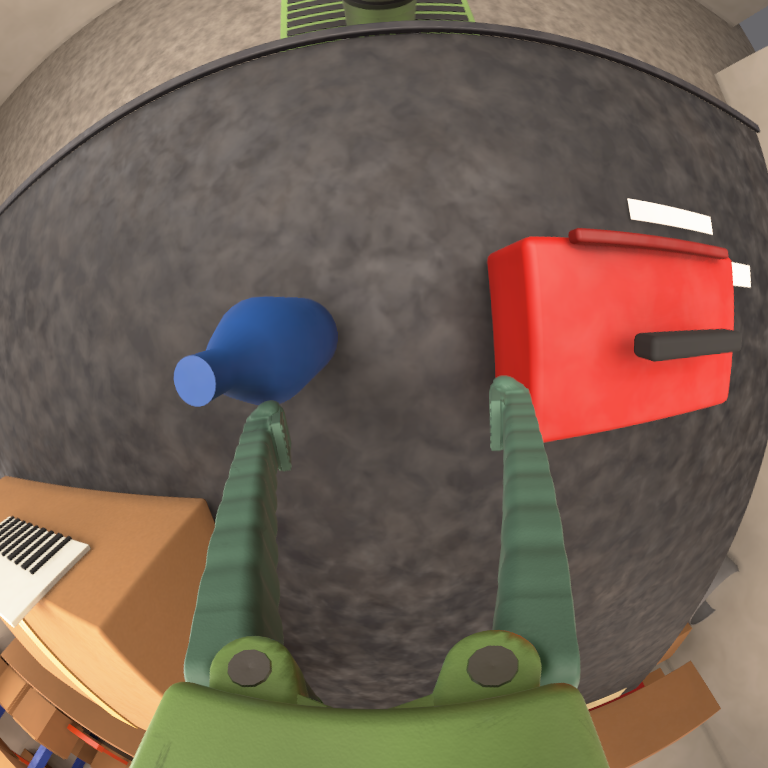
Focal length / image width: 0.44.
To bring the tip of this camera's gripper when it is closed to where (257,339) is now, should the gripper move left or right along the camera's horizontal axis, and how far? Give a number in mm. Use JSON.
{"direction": "left", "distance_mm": 85}

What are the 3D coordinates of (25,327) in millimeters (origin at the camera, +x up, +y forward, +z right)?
(109, 373, -690)

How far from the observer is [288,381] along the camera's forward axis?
0.238 meters

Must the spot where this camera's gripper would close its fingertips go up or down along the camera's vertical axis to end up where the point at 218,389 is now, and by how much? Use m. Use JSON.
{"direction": "up", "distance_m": 0.019}

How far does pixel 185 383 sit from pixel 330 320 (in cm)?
20.6

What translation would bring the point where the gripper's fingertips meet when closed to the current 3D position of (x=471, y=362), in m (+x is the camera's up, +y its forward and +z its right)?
(0.047, 0.144, 0.098)

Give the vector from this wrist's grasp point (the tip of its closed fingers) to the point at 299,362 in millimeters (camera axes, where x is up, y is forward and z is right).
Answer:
(38, 9, -65)

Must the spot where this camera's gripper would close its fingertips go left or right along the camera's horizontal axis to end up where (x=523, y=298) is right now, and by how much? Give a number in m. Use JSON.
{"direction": "right", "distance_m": 0.113}

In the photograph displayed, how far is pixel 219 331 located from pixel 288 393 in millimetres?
73

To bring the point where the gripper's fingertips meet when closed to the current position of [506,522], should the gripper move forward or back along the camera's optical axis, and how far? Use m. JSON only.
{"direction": "back", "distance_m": 0.142}

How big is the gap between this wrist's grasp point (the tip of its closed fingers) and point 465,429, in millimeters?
192

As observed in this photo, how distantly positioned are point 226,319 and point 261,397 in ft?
0.205

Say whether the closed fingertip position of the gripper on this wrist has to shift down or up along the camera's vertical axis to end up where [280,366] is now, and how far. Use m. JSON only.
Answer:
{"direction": "up", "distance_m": 0.034}

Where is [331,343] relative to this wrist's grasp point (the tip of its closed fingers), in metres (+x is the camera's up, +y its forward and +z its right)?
(0.063, 0.101, -0.056)

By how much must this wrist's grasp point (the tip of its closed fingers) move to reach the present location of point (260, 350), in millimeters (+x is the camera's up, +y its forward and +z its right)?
(44, -28, -82)

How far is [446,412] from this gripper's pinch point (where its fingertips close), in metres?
0.174

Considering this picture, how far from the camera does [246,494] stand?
4.71 inches

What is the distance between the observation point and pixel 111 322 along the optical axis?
37.1 centimetres

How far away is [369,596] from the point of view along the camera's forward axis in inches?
18.49

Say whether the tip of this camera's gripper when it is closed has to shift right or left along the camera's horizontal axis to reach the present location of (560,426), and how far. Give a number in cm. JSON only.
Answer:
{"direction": "right", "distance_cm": 15.3}
